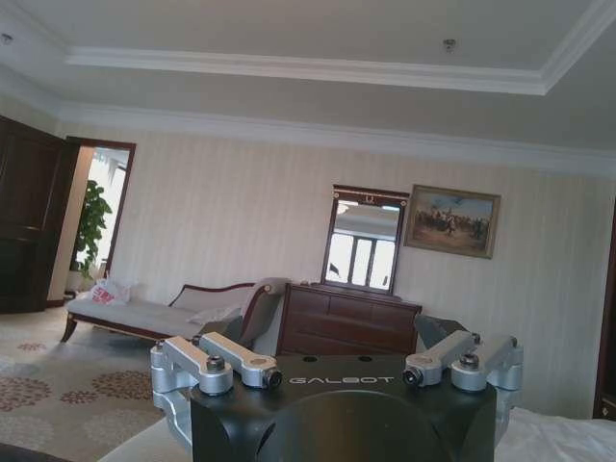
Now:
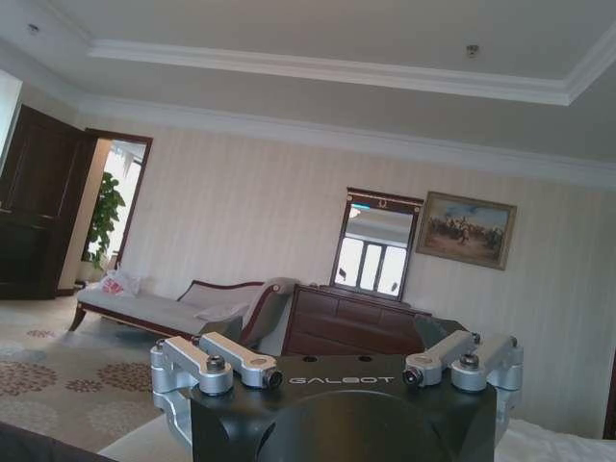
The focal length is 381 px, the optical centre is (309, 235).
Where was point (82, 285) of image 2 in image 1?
[72, 295]
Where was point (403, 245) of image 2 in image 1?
[392, 239]
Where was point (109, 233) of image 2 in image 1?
[96, 241]
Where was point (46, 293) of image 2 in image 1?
[35, 305]
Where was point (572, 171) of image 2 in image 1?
[552, 159]
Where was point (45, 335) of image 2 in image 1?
[36, 348]
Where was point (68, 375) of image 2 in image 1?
[62, 387]
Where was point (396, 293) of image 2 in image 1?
[386, 286]
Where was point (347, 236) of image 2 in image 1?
[337, 232]
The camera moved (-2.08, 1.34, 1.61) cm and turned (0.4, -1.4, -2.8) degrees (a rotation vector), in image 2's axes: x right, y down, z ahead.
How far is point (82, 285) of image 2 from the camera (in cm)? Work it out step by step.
Match in image 1: (72, 295)
Lens distortion: small
Without the rotation = (72, 295) rotated by (-0.4, 1.4, 2.8) degrees = (82, 286)
Shift in y = 286 - 285 = 1 px, too small to triangulate
Depth: about 486.0 cm
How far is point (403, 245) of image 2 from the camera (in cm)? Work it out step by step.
Match in image 1: (392, 239)
Lens distortion: small
Without the rotation = (392, 239) rotated by (-0.4, 1.4, 2.8) degrees = (401, 246)
Shift in x = 401 - 403 = -2 px, too small to triangulate
Depth: about 358.6 cm
